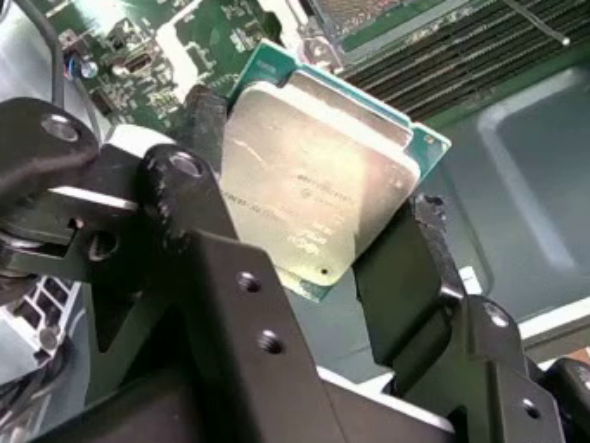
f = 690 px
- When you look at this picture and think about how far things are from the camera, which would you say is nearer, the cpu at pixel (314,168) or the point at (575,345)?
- Between the cpu at pixel (314,168) and the point at (575,345), the one closer to the camera is the cpu at pixel (314,168).
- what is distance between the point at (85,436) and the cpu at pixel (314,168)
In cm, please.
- The point at (85,436) and the cpu at pixel (314,168) are 8.8 cm apart.
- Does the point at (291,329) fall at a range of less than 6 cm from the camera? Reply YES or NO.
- NO
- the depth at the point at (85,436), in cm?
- The distance between the lens and the point at (85,436) is 6.5 cm.
